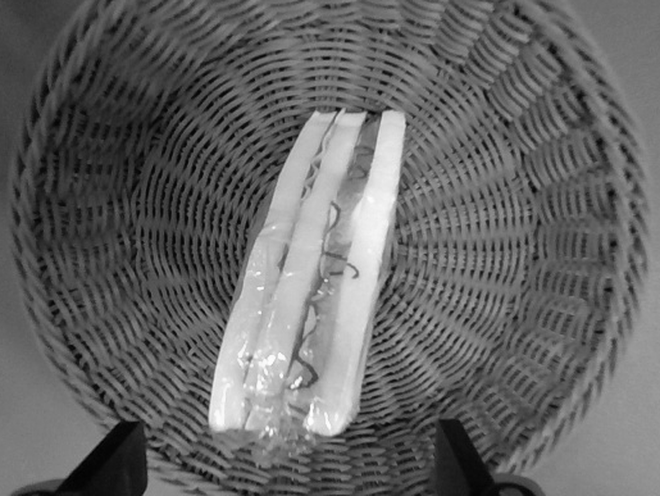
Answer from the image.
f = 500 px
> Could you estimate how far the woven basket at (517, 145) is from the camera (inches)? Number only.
9.7
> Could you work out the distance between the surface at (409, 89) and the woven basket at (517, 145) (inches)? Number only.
2.4
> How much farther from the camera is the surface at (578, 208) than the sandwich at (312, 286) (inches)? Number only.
1.6
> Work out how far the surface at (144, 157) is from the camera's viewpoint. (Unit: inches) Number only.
10.7
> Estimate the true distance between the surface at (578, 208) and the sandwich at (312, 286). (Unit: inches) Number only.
5.2
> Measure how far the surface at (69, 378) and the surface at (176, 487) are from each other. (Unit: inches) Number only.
3.1
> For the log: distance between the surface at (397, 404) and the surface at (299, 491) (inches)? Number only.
2.8
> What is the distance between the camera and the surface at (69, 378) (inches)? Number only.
10.1
